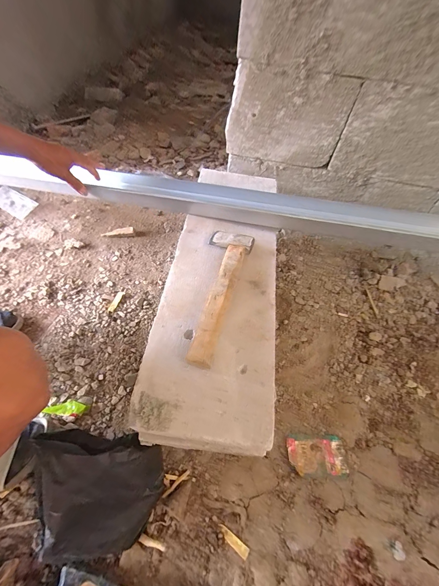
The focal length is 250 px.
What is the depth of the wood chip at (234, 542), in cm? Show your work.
Edge pixels: (218, 525), (248, 555)
True span across the view ~ 7.4 cm
Apparent span = sqrt((248 - 218)**2 + (555 - 525)**2) = 42 px
Depth = focal length * true span / apparent span = 250 * 7.4 / 42 = 44.0 cm
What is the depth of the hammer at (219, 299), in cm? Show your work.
Edge pixels: (234, 234), (189, 363)
True span across the view ~ 23.4 cm
Apparent span = sqrt((234 - 189)**2 + (363 - 234)**2) = 137 px
Depth = focal length * true span / apparent span = 250 * 23.4 / 137 = 42.7 cm
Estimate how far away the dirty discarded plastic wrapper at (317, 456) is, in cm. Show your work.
Edge pixels: (287, 456), (345, 455)
True span across the view ~ 11.5 cm
Apparent span = sqrt((345 - 287)**2 + (456 - 455)**2) = 58 px
Depth = focal length * true span / apparent span = 250 * 11.5 / 58 = 49.6 cm
